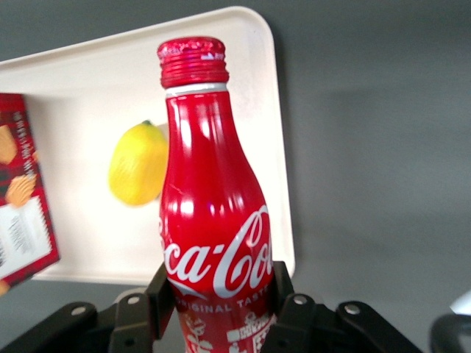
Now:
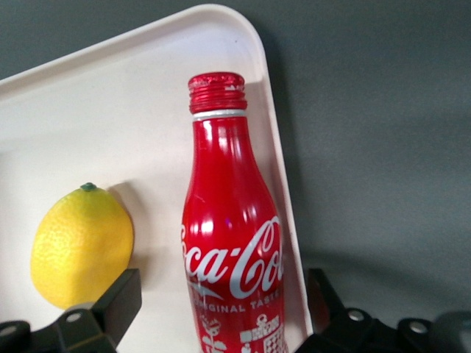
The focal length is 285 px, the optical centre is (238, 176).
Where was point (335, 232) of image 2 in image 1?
[307, 159]
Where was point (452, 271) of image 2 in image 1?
[374, 184]
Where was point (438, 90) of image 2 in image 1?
[373, 72]
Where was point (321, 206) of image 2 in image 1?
[299, 142]
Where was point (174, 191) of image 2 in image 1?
hidden
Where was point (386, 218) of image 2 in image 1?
[339, 151]
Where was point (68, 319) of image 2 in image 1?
on the gripper
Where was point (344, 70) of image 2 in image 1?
[320, 55]
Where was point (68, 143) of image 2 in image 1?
[123, 93]
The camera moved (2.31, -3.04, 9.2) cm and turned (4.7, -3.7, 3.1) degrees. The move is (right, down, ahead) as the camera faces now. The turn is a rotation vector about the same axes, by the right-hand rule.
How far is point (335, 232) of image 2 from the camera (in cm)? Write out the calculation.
Match in image 1: (307, 159)
Lens distortion: small
With the camera's turn undone = (307, 159) rotated by (-4.7, 3.7, -3.1) degrees = (326, 178)
Shift in y = 178 - 232 = -54 px
Pixels from centre = 178 - 176 = 2 px
Depth = (focal length * move down - pixels from centre * move ahead) / shift = (285 * (-3.04) - 2 * 9.2) / (-54) = (-866.4 - 18.4) / (-54) = -884.8 / (-54) = 16.4 cm
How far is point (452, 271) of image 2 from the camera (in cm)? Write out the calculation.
Match in image 1: (374, 184)
Lens distortion: small
With the camera's turn undone = (374, 184) rotated by (-4.7, 3.7, -3.1) degrees = (399, 200)
Shift in y = 200 - 271 = -71 px
Pixels from centre = 200 - 176 = 24 px
Depth = (focal length * move down - pixels from centre * move ahead) / shift = (285 * (-3.04) - 24 * 9.2) / (-71) = (-866.4 - 220.8) / (-71) = -1087.2 / (-71) = 15.3 cm
